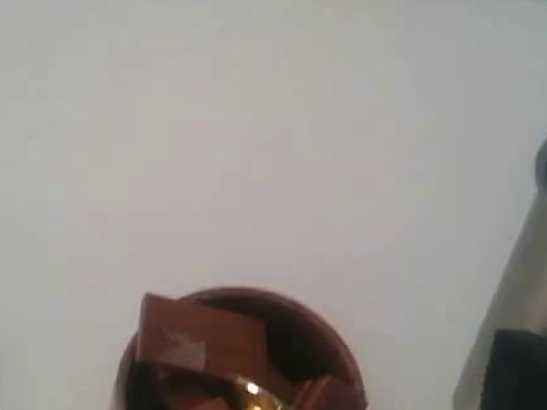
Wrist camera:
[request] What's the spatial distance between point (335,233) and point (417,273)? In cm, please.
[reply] 4.3 centimeters.
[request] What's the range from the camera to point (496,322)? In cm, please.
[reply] 21.2 centimeters.
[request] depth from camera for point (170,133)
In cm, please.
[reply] 36.2 centimeters.
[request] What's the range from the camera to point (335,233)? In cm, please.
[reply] 31.8 centimeters.
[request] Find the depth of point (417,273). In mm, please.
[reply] 304 millimeters.
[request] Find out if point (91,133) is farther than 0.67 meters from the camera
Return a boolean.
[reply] False
